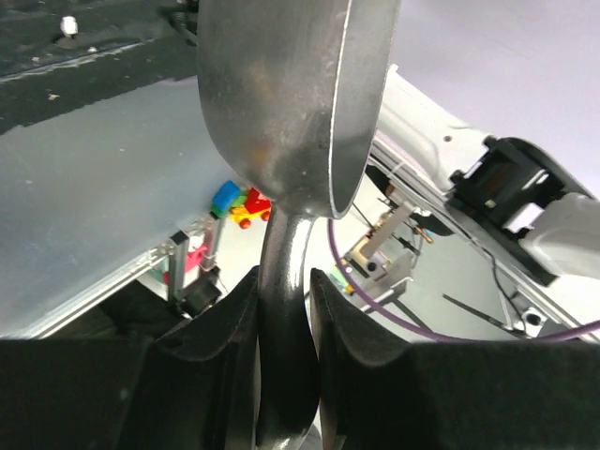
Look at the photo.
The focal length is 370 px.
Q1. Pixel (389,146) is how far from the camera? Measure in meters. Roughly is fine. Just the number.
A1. 0.74

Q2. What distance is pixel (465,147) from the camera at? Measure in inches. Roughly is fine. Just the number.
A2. 14

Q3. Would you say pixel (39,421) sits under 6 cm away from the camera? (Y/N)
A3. Y

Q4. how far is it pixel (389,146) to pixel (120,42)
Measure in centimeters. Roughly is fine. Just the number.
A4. 53

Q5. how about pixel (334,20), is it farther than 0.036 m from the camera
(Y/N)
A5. Y

